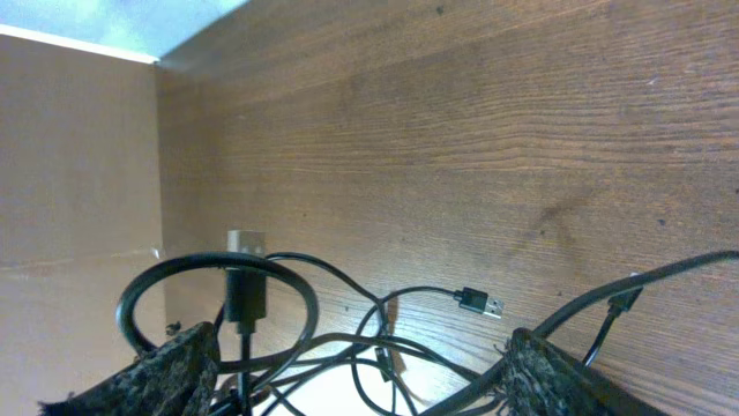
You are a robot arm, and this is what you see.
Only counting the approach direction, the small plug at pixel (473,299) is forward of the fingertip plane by 0.187 m.
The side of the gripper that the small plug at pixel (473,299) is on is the right.
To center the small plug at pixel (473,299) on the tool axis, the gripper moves 0.091 m right and 0.134 m down.
